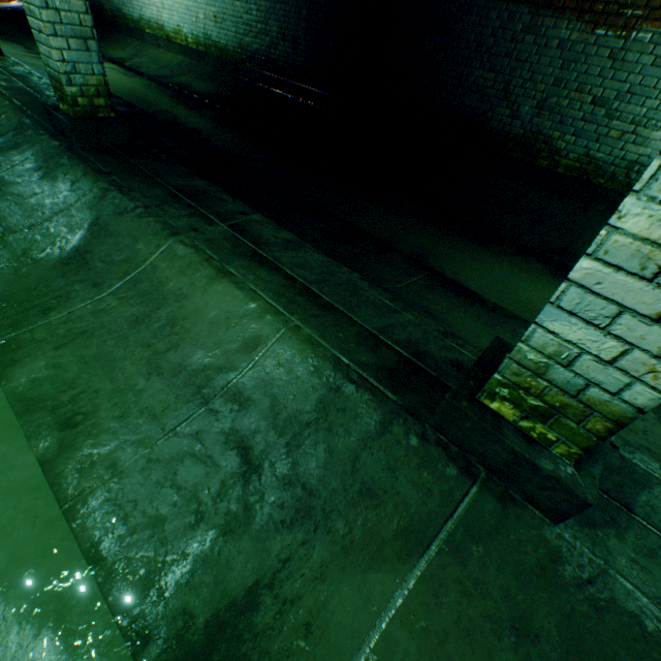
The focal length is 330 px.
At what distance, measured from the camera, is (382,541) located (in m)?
1.41

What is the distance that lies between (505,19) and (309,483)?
6.35 metres

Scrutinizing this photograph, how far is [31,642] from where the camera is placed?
4.05 feet

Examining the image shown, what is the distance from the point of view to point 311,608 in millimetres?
1293

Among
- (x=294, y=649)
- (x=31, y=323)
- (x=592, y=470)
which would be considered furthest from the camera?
(x=31, y=323)

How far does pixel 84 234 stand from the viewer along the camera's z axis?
2.72m

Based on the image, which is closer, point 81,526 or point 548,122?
point 81,526

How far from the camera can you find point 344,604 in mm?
1305

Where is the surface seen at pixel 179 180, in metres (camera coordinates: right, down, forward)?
(-1.49, -1.48, 3.26)

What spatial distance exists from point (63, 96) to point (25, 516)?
398cm

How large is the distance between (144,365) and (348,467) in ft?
4.42

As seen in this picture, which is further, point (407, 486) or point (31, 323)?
point (31, 323)

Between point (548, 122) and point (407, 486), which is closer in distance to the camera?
point (407, 486)

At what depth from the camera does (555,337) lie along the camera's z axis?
45.1 inches

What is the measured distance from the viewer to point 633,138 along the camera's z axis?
13.9 feet

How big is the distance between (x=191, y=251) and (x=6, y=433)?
58.2 inches

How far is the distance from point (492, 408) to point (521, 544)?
0.53 metres

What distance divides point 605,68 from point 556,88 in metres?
0.53

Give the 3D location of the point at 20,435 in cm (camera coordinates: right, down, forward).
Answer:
(-166, 56, 176)

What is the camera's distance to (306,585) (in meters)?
1.34

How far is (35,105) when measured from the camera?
4258 millimetres

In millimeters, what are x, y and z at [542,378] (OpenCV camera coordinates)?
(797, 180, 1241)

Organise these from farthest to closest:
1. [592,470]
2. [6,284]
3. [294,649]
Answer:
[6,284] → [592,470] → [294,649]
